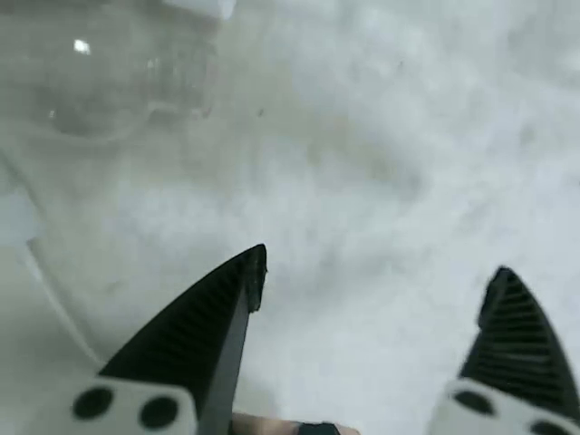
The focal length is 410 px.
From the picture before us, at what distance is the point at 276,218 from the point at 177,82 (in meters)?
0.057

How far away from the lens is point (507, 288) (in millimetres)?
109

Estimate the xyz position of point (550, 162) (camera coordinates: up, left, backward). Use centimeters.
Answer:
(1.9, -8.7, -14.0)

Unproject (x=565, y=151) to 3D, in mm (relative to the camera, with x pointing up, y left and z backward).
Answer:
(22, -91, -139)

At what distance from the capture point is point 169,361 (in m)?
0.087

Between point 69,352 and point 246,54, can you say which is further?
point 69,352

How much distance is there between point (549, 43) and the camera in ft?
0.410

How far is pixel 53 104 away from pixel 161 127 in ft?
0.117

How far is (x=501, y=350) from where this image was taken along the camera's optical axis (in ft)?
0.291

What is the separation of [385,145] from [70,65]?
10.6 cm

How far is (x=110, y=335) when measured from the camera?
0.579 ft

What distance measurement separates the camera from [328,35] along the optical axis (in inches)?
4.96

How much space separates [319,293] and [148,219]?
0.073m

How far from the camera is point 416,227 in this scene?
0.152 metres

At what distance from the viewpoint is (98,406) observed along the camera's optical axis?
0.236 feet

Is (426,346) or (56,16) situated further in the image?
(426,346)

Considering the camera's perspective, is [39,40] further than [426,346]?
No
